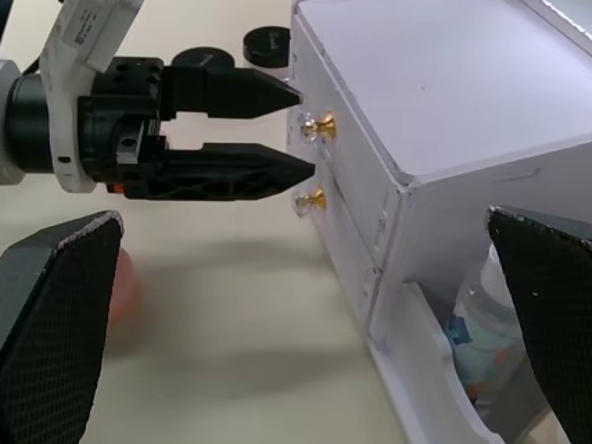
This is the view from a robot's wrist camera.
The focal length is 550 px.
What's the z-distance of the point at x=429, y=197 from the camera (centimeters)?
Answer:
23.4 cm
Which is nearer to the camera, would you say: the point at x=505, y=268 or the point at x=334, y=140?
Answer:
the point at x=505, y=268
Tell me the distance from the viewpoint to the point at x=101, y=75. (in centimeters)
Answer:
25.1 cm
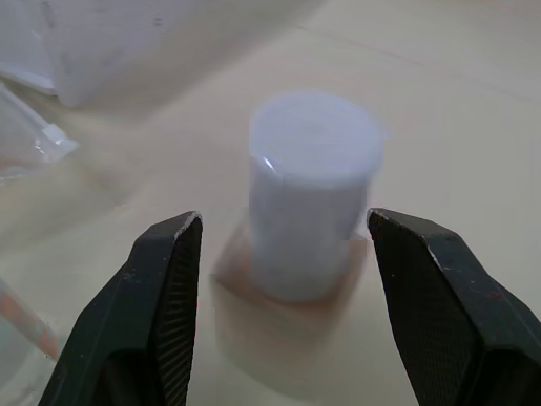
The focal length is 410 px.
What's the z-distance of the point at x=350, y=198 from the camera (centimeters)?
Answer:
8.7 cm
Which is nearer to the camera, would you say: the point at x=80, y=108 or the point at x=188, y=261?
Answer:
the point at x=188, y=261
Tell me the distance from the viewpoint to the point at x=63, y=226. (in centimeters)
Answer:
18.9 cm
